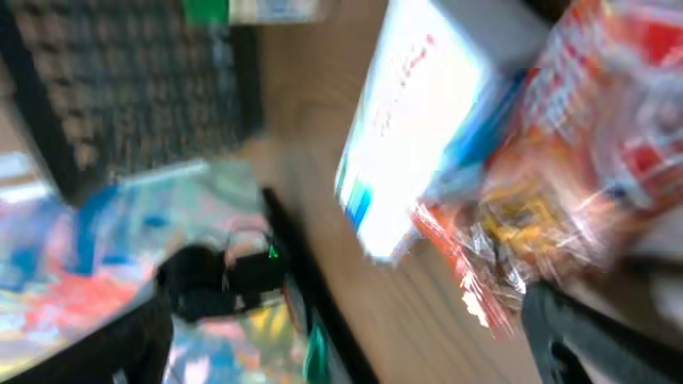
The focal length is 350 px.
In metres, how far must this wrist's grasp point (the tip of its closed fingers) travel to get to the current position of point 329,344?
0.245

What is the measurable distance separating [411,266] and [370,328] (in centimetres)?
9.9

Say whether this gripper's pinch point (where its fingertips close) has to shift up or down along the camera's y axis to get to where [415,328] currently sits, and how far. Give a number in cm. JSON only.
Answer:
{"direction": "down", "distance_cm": 4.2}

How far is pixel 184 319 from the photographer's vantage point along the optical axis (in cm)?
38.2

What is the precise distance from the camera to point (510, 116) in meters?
0.093

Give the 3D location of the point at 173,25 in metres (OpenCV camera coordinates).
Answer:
(-0.190, -0.191, 0.396)

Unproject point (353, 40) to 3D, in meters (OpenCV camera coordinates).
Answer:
(0.009, -0.085, 0.196)

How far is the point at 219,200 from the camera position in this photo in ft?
3.225

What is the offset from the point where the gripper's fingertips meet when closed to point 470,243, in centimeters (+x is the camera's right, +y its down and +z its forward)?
(3.7, -2.0, 0.3)

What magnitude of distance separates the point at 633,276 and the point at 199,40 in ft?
1.506

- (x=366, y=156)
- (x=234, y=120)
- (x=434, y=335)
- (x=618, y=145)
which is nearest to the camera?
(x=618, y=145)

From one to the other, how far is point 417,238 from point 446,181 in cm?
6.3

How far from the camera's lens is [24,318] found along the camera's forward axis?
0.914 metres

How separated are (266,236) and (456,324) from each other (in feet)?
1.299

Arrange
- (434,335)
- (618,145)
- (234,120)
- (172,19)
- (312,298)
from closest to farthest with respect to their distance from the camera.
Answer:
(618,145)
(434,335)
(312,298)
(172,19)
(234,120)

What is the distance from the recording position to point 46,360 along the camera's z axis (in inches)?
2.44

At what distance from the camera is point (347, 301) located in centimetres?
30.2

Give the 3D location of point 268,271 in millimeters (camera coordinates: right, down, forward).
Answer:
(-88, 102, 437)

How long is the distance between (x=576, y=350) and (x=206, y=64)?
0.466 metres

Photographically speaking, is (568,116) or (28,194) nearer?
(568,116)

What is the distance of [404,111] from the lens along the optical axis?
0.117 meters

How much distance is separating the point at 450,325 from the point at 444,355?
0.071 ft

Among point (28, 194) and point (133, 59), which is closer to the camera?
point (133, 59)

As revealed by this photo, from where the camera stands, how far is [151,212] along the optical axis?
928mm

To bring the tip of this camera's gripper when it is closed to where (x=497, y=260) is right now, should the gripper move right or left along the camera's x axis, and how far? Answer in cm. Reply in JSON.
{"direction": "right", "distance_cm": 4.2}

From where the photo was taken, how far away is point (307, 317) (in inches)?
14.04

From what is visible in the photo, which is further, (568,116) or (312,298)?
(312,298)
